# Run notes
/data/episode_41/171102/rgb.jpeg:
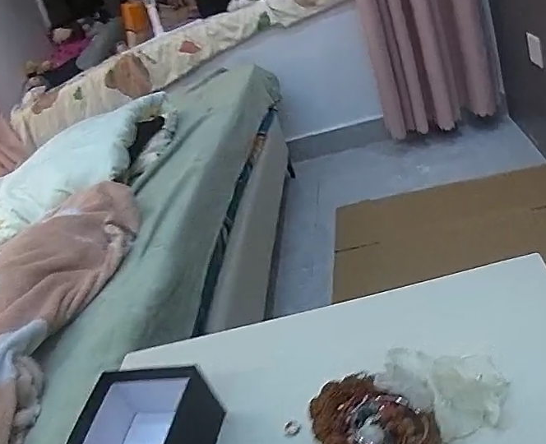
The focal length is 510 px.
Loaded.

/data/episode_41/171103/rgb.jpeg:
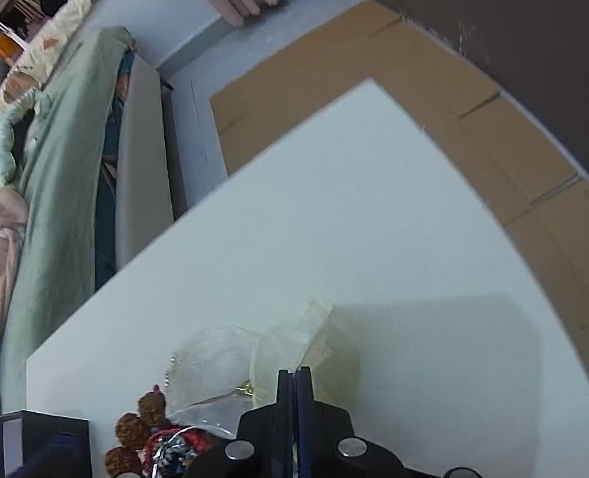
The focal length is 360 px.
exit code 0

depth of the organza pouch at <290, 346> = 0.14 metres
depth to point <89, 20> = 1.17 metres
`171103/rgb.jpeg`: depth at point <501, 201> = 0.58 metres
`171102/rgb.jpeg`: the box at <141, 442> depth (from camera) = 0.41 metres
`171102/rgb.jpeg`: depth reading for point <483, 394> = 0.32 metres
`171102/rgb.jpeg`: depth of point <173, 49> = 1.85 metres
